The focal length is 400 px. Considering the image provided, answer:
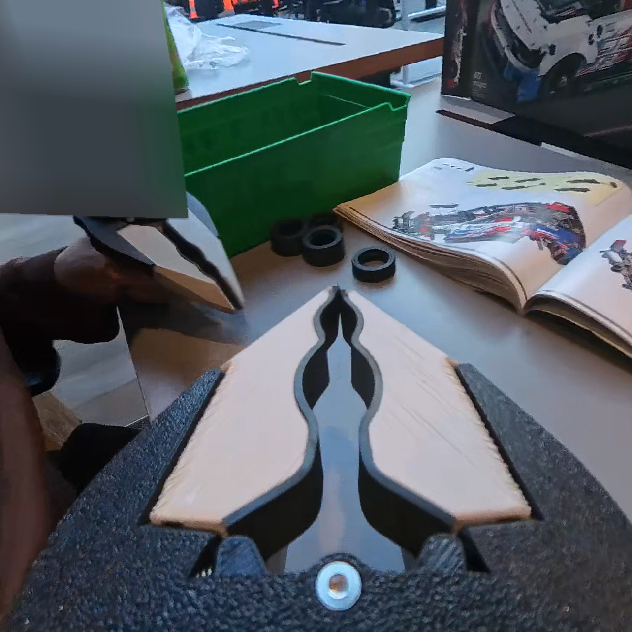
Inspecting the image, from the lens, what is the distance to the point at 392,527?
2.77 inches

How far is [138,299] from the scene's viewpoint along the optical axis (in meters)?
0.38

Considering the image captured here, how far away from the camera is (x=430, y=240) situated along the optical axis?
0.38 meters

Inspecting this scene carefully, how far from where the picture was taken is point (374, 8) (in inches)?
124.83

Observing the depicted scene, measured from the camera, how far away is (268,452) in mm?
74

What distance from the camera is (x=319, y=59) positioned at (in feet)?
2.65

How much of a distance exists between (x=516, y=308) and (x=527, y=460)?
28.1cm

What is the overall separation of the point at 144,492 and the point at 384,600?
43mm

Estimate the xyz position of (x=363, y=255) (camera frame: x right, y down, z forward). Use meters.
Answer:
(0.049, -0.060, 0.399)

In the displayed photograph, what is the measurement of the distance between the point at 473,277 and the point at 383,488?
1.020ft

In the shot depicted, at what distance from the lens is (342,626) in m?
0.05

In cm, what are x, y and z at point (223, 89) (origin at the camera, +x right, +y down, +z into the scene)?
(-15.5, -38.5, 71.0)

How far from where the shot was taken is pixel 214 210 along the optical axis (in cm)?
40.8

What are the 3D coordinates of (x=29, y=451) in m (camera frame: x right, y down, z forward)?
(-0.197, 0.095, 0.286)

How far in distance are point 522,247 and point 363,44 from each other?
2.470 ft

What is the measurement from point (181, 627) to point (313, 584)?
0.02 metres

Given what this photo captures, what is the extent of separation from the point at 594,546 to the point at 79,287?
39.8 cm

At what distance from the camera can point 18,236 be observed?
2.21m
